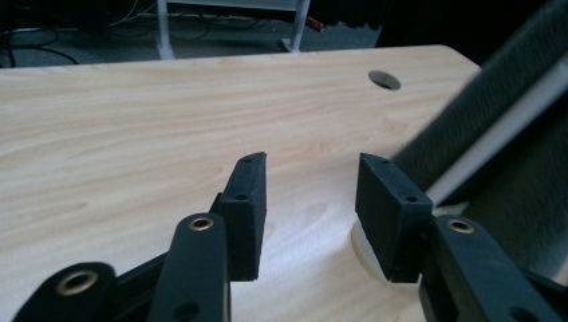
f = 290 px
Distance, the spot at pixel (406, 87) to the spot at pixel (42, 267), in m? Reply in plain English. The direct distance between the spot at pixel (406, 87) and the spot at pixel (42, 267) works out to 0.434 m.
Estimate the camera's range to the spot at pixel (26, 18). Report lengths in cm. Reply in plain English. In this image, the depth of the spot at pixel (26, 18) is roughly 138.2 cm.
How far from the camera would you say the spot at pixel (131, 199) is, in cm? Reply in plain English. The spot at pixel (131, 199) is at a depth of 20.9 cm.
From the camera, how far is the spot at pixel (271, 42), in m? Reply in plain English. The spot at pixel (271, 42) appears at a camera distance of 1.810 m.
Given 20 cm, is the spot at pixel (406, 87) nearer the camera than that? No
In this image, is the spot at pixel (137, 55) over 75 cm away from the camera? Yes
